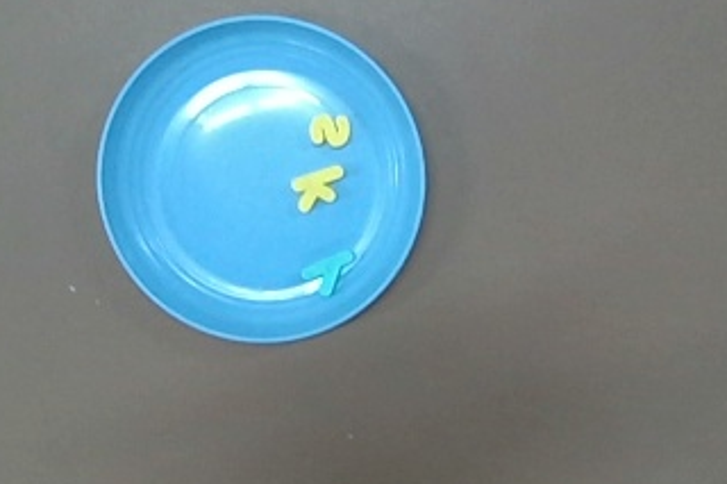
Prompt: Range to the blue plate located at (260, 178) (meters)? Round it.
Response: 0.55 meters

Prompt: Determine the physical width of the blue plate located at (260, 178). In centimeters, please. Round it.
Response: 20 centimeters

